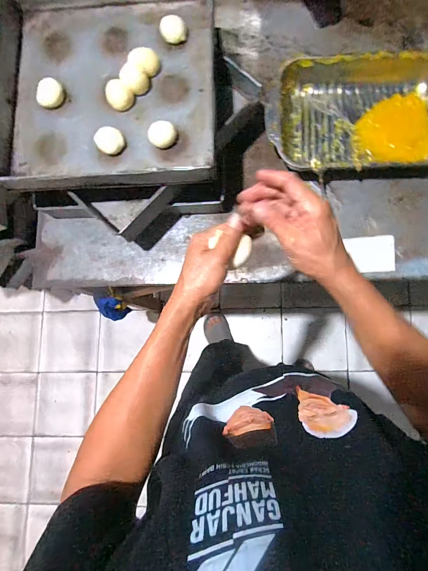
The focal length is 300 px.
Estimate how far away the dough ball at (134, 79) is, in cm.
63.2
